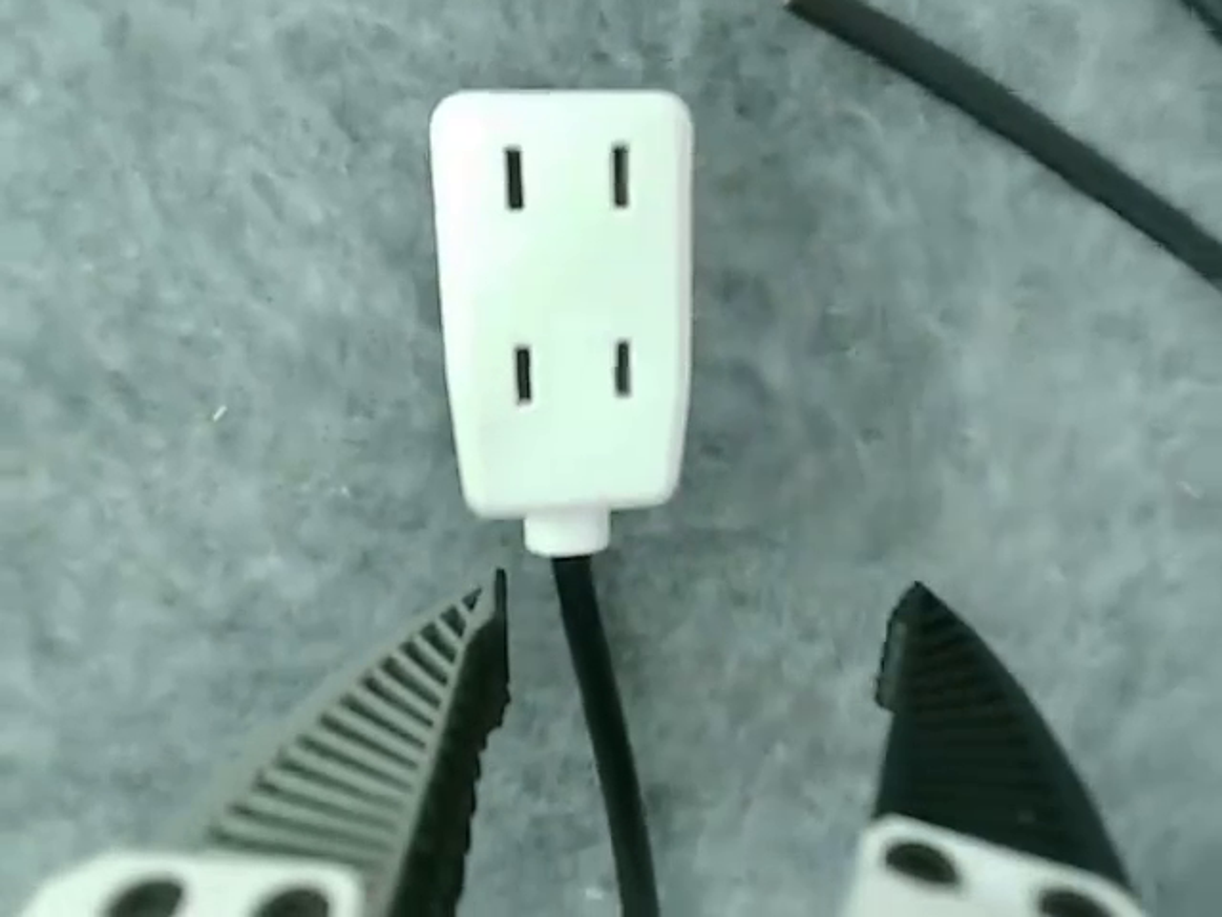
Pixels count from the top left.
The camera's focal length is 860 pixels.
<question>The outlet socket less wide than 2 inches?
Options: Yes | No</question>
<answer>Yes</answer>
<question>how long the outlet socket is? Round it.</question>
<answer>2 inches.</answer>
<question>What's the depth to the outlet socket?
Options: 8 inches | 2 inches | 4 inches</question>
<answer>4 inches</answer>
